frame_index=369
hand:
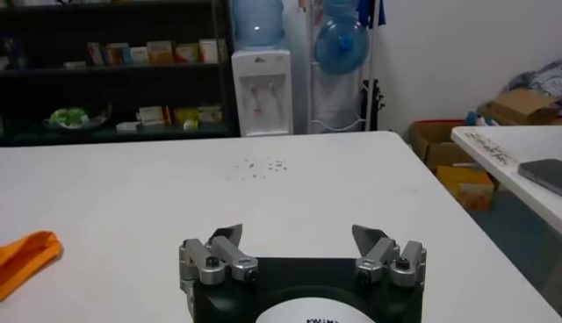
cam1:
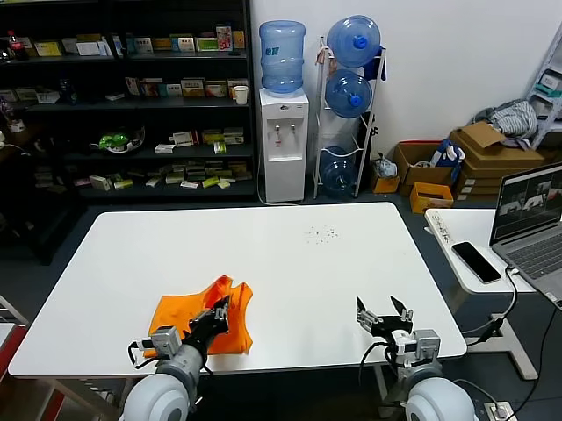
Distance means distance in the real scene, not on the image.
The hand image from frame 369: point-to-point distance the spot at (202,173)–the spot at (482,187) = 1.62 meters
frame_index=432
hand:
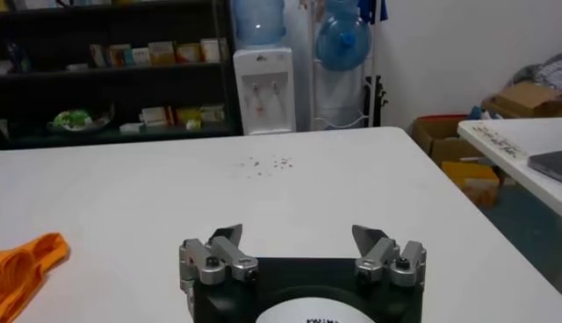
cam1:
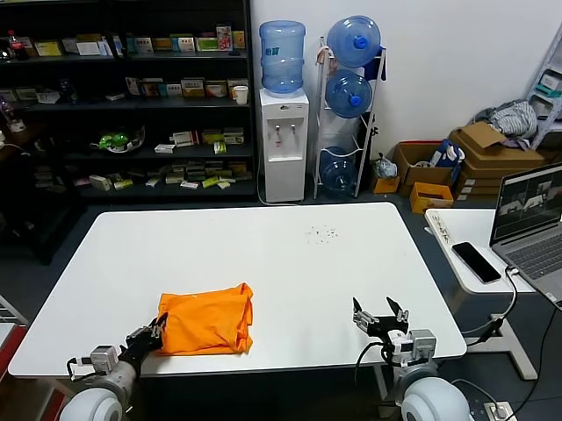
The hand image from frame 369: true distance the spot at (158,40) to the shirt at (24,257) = 1.71 meters
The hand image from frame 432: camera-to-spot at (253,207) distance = 0.45 meters
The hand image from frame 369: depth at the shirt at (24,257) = 0.37 meters
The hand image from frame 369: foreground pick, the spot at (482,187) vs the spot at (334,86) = the spot at (482,187)
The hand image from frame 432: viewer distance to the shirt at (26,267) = 0.35 meters
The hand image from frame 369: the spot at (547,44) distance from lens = 1.77 meters
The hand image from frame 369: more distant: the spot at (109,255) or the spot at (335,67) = the spot at (335,67)
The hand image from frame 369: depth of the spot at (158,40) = 1.77 meters
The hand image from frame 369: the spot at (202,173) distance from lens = 0.57 meters
